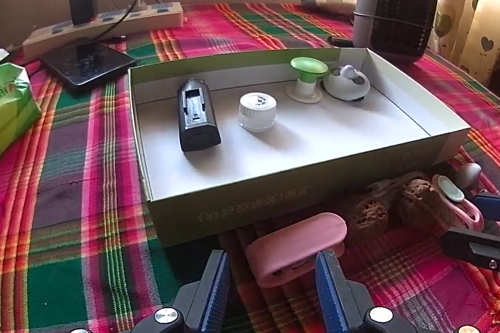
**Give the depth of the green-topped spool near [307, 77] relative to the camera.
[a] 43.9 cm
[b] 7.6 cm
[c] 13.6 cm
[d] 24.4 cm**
d

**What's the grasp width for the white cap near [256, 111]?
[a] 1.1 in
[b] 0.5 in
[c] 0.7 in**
a

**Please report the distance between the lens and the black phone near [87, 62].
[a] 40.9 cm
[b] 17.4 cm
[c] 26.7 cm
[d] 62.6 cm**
c

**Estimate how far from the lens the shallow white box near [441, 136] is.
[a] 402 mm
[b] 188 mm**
b

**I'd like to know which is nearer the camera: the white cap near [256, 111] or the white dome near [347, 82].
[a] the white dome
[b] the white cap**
b

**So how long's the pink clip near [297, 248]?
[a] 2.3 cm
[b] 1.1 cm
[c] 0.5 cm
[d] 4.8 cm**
d

